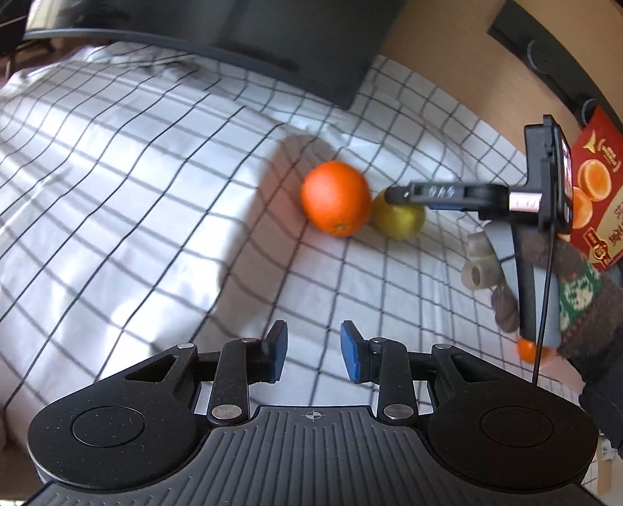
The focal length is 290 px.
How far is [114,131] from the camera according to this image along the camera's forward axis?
231mm

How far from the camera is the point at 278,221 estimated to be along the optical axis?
269mm

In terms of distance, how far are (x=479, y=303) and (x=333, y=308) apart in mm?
221

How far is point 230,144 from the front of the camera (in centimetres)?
26.5

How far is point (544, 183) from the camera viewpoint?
0.151 meters

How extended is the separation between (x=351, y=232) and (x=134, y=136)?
24.2cm

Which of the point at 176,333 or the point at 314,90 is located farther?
the point at 314,90

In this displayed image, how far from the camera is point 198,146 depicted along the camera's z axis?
9.99 inches

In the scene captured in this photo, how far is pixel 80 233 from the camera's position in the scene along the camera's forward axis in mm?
183

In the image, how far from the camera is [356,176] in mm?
270

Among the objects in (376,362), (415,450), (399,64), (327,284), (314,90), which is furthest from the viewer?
(399,64)

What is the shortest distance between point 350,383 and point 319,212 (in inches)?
5.94

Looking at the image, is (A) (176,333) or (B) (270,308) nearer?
(A) (176,333)

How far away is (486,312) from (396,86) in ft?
1.206

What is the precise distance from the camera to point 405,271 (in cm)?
31.4

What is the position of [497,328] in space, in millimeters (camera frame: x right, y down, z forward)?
(244, 94, 320)

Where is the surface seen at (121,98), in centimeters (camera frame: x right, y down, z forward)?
(-22.6, -18.8, 25.3)

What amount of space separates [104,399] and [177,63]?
1.609 ft

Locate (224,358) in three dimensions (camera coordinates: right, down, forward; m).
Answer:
(-0.027, 0.032, 0.085)

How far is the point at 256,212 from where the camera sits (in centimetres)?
24.3

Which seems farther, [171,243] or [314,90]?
[314,90]

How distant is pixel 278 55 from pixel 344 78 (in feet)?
0.280

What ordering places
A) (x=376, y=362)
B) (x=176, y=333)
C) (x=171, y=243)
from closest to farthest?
(x=376, y=362) → (x=176, y=333) → (x=171, y=243)
